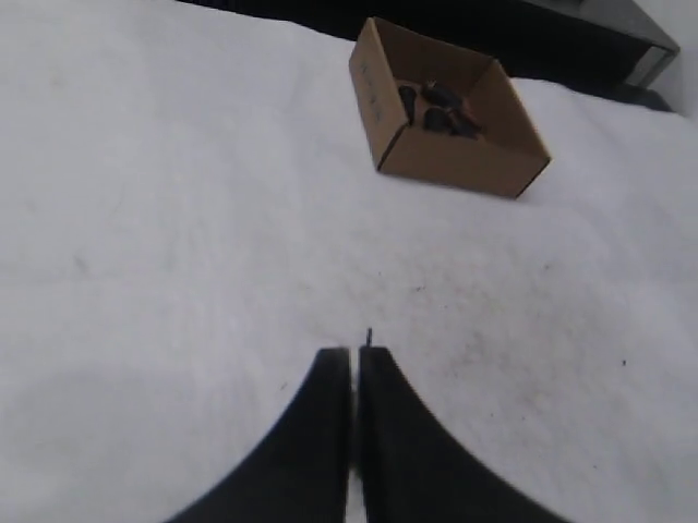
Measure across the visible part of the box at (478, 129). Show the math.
Real size ≈ 18.4 cm
Opposite edges: (353, 86), (548, 153)
Size in pixels = √((548 − 353)² + (153 − 86)²) = 206 px
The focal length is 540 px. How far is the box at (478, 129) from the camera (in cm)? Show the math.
Depth = focal length × real size ÷ size in pixels = 540 × 18.4 ÷ 206 = 48.2 cm
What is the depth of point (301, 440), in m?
0.080
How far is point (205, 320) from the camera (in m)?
0.290
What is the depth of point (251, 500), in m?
0.065
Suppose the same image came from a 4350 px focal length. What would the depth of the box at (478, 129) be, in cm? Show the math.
Depth = focal length × real size ÷ size in pixels = 4350 × 18.4 ÷ 206 = 388.5 cm
